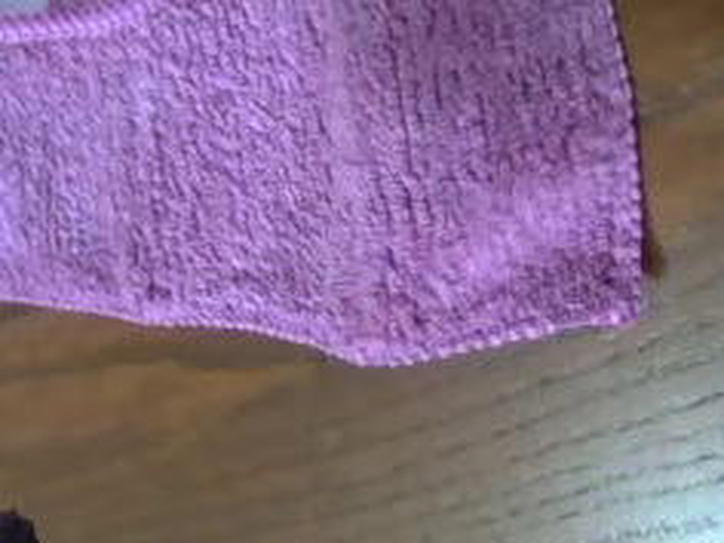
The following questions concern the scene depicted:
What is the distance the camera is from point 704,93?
0.13 meters

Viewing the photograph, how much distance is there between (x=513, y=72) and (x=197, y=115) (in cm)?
6.2

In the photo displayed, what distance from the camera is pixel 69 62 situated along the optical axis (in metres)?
0.19

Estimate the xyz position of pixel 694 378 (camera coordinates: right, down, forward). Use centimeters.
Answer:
(4.7, 1.5, 14.1)

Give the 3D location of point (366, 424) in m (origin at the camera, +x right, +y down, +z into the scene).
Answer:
(0.001, 0.027, 0.176)

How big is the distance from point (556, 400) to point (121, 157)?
0.09 meters

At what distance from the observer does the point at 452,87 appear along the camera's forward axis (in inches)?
5.45

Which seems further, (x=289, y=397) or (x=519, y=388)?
(x=289, y=397)

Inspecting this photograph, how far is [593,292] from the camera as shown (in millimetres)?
142

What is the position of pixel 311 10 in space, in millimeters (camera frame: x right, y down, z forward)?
(-8, -41, 156)

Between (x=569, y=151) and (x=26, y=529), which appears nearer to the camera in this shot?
(x=26, y=529)

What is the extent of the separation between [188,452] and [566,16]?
11.8 cm

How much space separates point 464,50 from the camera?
0.14 m

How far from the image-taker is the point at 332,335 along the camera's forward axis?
0.16 m

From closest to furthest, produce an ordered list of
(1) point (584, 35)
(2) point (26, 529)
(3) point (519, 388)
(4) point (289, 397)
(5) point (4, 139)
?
(2) point (26, 529), (1) point (584, 35), (3) point (519, 388), (4) point (289, 397), (5) point (4, 139)

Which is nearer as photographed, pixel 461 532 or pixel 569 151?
pixel 569 151

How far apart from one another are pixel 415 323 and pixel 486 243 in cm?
1.7

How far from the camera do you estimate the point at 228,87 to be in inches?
6.74

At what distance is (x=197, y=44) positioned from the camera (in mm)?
171

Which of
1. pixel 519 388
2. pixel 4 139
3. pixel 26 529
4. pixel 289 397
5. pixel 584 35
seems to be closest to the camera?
pixel 26 529

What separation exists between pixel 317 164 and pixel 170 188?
0.03 metres

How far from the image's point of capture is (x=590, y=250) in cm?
14.2
